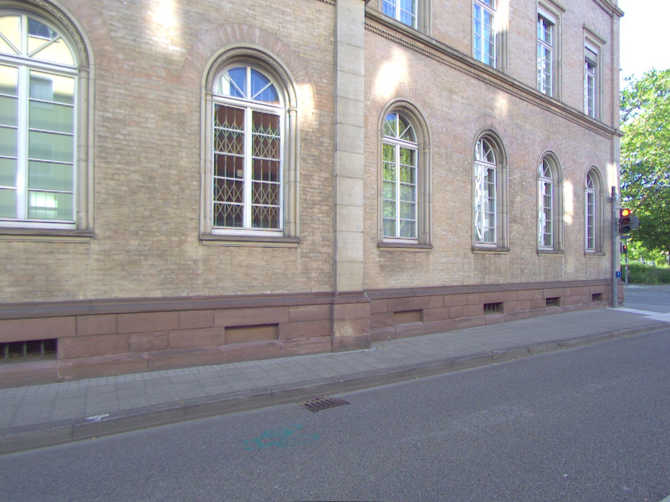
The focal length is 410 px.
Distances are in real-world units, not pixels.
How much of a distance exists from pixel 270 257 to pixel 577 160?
37.5 ft

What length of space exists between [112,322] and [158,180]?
190 centimetres

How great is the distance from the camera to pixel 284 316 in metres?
6.48

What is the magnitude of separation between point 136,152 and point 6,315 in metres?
2.45

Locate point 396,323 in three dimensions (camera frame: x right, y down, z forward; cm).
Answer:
(121, 138, 807)

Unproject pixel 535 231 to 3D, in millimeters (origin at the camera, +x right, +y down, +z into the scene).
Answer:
(5882, -557, 12045)

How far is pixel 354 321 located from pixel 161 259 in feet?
10.5

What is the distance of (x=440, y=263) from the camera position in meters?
9.03

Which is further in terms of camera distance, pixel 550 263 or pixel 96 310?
pixel 550 263

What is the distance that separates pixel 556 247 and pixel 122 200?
38.1ft

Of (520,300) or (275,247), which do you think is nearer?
(275,247)

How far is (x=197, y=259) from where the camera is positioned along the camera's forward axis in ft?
19.4

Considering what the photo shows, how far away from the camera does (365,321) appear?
740cm

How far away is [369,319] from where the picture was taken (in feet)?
24.9

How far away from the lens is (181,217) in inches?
229

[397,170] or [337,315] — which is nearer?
[337,315]

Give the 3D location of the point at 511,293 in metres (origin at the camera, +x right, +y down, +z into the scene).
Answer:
(4.57, 1.07, 10.60)

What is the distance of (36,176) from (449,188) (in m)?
7.56

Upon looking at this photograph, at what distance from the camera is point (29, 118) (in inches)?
220

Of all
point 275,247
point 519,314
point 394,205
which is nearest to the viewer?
point 275,247

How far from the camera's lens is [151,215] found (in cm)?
566

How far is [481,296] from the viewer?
9.79 m

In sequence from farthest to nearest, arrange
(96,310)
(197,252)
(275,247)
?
(275,247)
(197,252)
(96,310)
